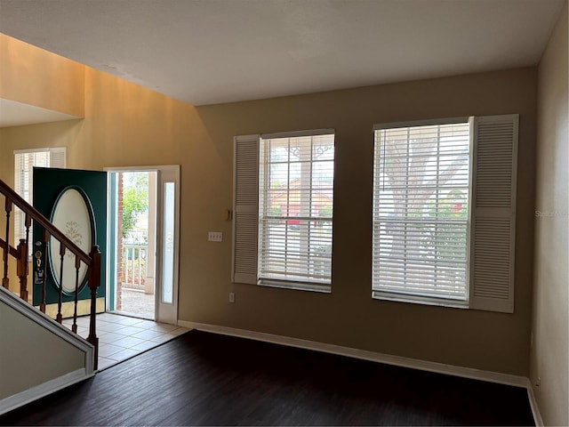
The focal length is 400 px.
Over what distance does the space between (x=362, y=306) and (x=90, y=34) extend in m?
3.31

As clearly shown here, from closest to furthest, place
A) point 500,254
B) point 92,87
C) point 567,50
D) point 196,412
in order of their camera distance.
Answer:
point 567,50 → point 196,412 → point 500,254 → point 92,87

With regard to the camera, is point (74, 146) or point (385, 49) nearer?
point (385, 49)

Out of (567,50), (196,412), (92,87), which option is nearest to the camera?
(567,50)

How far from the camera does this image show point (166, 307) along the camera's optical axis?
512cm

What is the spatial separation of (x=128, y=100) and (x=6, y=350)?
3.48 m

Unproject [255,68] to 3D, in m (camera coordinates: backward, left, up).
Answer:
(-3.52, 0.26, 1.28)

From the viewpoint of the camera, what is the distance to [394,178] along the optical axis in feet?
12.6

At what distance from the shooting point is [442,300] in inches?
144

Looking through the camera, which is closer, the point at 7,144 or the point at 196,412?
the point at 196,412

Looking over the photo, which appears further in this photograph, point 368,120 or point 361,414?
point 368,120

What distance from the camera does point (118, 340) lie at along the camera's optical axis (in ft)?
14.5

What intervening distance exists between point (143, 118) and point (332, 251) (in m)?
3.02

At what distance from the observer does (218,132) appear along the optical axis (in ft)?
15.5

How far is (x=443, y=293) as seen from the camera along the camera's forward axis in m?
3.66

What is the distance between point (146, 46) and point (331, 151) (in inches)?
78.4

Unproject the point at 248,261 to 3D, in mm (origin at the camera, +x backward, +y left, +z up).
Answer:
(-4559, 413, -556)

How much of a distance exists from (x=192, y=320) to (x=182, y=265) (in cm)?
69

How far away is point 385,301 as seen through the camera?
3.88 m

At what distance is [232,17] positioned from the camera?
2.55 metres

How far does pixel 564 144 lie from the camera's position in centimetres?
220

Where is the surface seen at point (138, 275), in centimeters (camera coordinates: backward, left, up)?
(-710, 261, -110)

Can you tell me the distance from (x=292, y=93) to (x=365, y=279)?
82.7 inches
